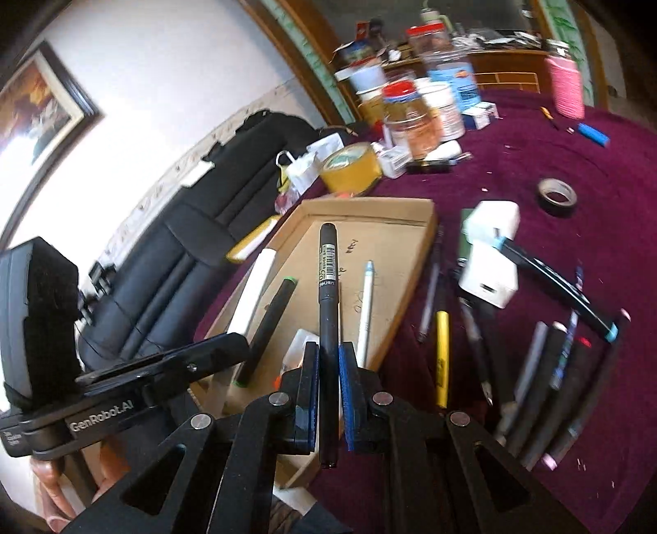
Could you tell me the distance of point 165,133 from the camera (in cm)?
102.2

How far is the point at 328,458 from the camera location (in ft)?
0.315

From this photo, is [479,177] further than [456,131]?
No

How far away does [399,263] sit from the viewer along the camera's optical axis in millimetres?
264

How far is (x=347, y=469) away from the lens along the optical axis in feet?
0.545

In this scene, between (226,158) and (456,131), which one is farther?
(226,158)

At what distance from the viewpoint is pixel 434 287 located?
23.0cm

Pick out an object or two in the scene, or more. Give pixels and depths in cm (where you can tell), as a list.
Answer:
- black tape roll [557,197]
- yellow pen [442,357]: 18.6 cm
- white pen [364,308]: 24.3 cm
- black pen [329,296]: 13.9 cm
- white block [491,251]: 18.9 cm

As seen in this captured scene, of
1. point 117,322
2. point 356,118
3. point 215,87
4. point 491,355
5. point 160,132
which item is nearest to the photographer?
point 491,355

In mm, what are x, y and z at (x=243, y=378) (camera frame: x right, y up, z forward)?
(-92, -109, 262)

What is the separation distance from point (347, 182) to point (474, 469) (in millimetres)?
415

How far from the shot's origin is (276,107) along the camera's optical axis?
1437 millimetres

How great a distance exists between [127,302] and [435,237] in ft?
3.930

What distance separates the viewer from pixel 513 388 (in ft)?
0.423

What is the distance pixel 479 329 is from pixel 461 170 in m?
0.266

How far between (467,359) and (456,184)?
251 mm

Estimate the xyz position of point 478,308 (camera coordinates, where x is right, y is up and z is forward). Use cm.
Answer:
(13.1, -2.2, 18.6)

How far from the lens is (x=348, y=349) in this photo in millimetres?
113
